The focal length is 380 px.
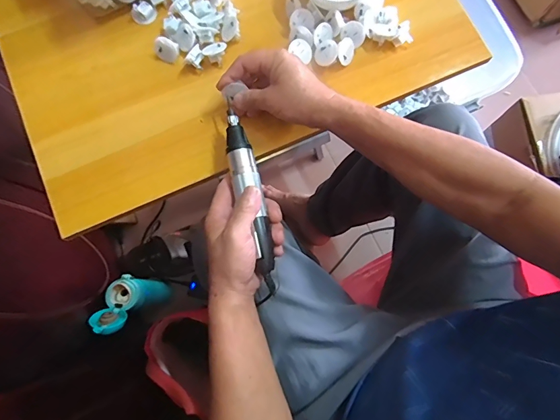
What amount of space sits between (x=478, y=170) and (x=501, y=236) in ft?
0.241

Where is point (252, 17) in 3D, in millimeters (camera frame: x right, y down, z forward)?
(-40, -294, 588)

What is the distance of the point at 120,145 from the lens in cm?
49.5

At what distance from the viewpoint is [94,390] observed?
23.23 inches

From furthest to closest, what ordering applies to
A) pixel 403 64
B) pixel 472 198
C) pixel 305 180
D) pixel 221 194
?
pixel 305 180
pixel 403 64
pixel 221 194
pixel 472 198

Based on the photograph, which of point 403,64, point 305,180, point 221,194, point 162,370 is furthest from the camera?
point 305,180

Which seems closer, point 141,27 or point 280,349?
point 280,349

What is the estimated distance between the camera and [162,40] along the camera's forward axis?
496mm

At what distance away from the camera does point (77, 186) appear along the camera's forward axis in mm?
484

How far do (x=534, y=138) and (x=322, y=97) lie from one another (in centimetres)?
46.1

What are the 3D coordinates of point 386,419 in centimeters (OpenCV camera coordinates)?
(10.3, 20.2, 36.0)

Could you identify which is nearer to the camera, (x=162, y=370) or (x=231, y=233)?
(x=231, y=233)

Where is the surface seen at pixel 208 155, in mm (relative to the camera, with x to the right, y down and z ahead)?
(-88, -69, 489)

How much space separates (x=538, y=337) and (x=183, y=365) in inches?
27.53

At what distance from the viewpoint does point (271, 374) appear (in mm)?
400

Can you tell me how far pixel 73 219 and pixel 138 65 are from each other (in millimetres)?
216

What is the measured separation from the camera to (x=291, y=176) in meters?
0.976

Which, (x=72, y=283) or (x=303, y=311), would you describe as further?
(x=72, y=283)

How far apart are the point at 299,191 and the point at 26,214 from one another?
1.825ft

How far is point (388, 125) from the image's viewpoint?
0.403 meters

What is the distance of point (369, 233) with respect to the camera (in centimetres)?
92.9

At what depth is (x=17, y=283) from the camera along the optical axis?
1.943ft

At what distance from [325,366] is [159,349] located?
0.432 m
